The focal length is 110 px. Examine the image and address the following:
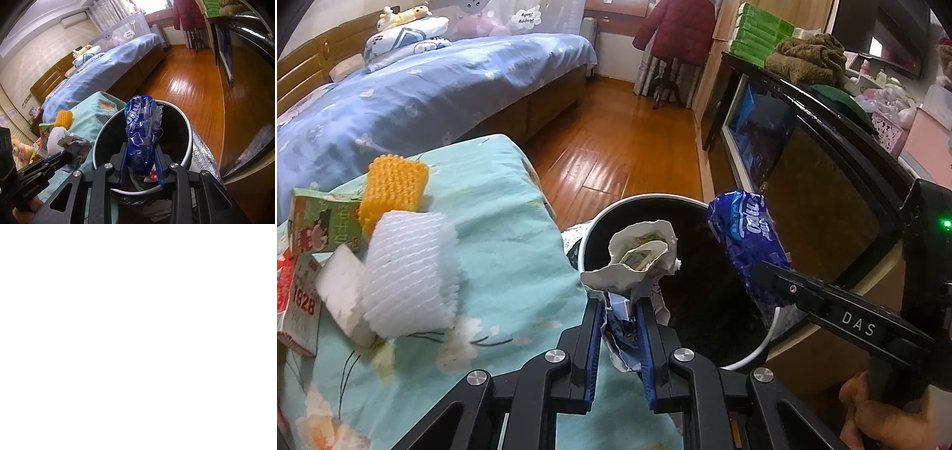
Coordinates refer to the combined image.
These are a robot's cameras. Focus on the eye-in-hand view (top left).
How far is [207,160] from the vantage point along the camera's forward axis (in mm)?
315

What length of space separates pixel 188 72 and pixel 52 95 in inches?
89.00

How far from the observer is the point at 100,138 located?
23.5 centimetres

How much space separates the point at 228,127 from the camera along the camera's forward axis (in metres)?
0.331

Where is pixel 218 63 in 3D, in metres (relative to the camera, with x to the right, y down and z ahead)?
(0.772, -0.536, 0.725)

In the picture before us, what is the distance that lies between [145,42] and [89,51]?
3.343 feet

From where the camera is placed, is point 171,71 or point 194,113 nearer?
point 194,113

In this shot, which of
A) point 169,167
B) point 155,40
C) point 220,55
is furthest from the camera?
point 155,40

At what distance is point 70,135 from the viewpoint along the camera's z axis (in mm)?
141

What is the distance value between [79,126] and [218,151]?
0.666m

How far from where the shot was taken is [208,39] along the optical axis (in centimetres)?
125.2

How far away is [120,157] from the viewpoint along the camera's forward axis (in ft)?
0.267

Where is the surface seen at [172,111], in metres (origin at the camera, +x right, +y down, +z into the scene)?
(0.066, -0.014, 0.208)

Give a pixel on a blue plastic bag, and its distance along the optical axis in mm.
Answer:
(142, 131), 95 mm

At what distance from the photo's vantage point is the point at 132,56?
3.005 ft

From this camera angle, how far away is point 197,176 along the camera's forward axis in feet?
0.205

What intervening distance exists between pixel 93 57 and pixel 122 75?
3.416 ft

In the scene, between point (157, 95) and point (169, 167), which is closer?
point (169, 167)
